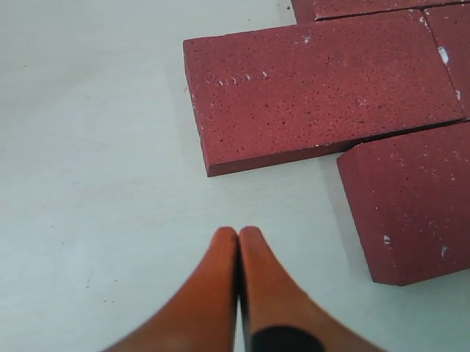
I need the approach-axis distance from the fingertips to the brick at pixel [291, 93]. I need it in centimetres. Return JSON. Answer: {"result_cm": 21.9}
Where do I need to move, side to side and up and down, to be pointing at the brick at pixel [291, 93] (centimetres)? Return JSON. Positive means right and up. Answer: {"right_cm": 4.9, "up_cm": 1.5}
